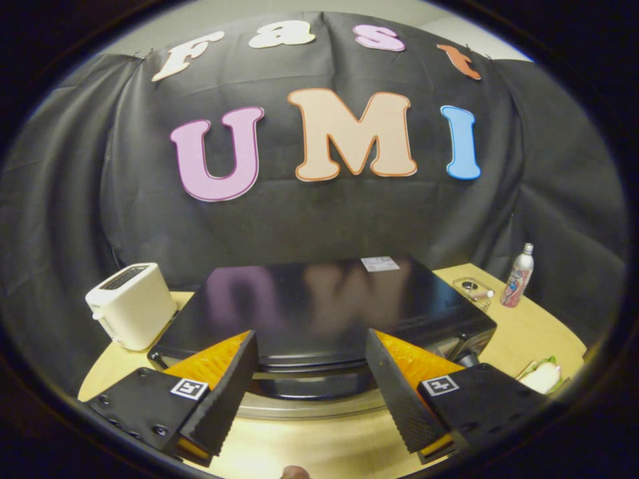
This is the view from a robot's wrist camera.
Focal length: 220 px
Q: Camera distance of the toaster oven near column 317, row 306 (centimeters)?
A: 21.9 cm
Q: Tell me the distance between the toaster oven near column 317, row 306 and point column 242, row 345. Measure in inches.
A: 4.6 in
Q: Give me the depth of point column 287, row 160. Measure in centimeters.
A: 53.2 cm
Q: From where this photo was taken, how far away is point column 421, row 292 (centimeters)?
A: 22.9 cm
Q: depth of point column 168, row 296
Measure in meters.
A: 0.433 m
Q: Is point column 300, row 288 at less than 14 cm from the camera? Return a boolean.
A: false
